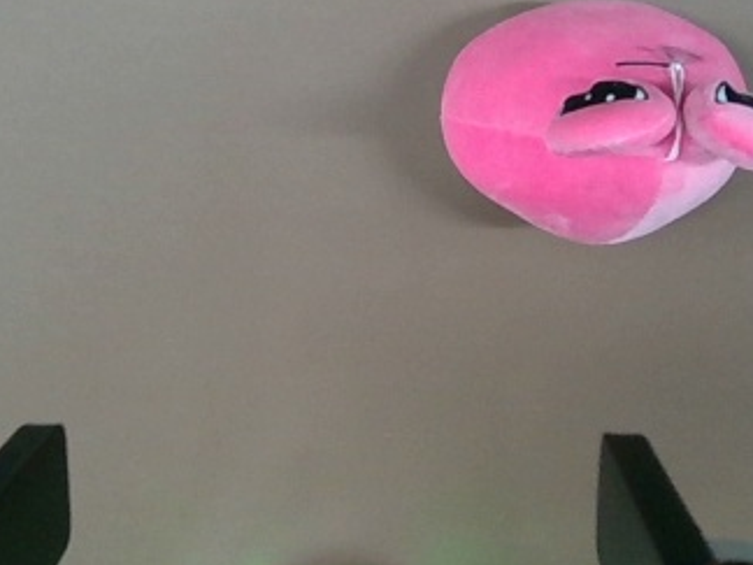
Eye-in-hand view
the pink toy @ column 598, row 117 vertical alignment error from the tool axis, hand camera: 5.4 cm up.
the pink toy @ column 598, row 117 z-depth: 43.6 cm.
the pink toy @ column 598, row 117 left or right of hand: Right.
